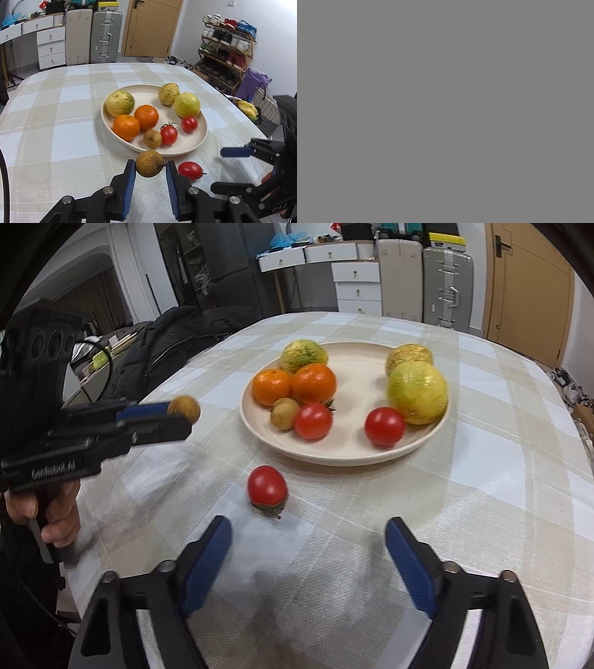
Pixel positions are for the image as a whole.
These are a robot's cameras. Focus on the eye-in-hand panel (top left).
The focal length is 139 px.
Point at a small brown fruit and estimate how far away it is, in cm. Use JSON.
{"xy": [150, 163], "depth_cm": 11.0}
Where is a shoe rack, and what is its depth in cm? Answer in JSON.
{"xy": [225, 52], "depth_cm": 126.3}
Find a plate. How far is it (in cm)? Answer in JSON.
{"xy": [201, 135], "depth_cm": 23.4}
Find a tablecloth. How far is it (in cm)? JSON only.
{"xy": [41, 144], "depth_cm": 16.7}
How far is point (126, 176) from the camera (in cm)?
9.4
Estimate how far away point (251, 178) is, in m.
0.199
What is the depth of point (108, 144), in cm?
20.1
